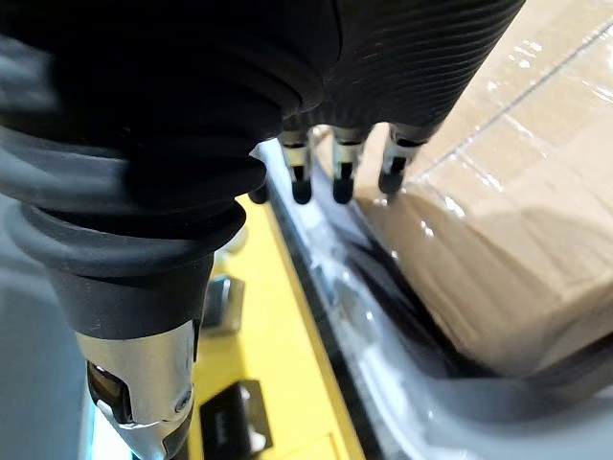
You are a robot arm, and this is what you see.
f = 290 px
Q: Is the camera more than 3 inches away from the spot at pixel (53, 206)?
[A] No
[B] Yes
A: A
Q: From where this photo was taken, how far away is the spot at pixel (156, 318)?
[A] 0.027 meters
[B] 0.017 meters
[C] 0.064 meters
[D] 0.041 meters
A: C
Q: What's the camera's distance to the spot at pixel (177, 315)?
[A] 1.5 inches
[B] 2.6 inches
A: B
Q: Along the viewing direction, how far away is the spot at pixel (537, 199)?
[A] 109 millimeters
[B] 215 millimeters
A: A
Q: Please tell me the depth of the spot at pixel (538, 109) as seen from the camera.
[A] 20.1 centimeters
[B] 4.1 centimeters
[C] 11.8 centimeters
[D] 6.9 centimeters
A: C
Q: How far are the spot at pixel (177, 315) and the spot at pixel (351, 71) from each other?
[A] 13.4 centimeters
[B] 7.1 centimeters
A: B
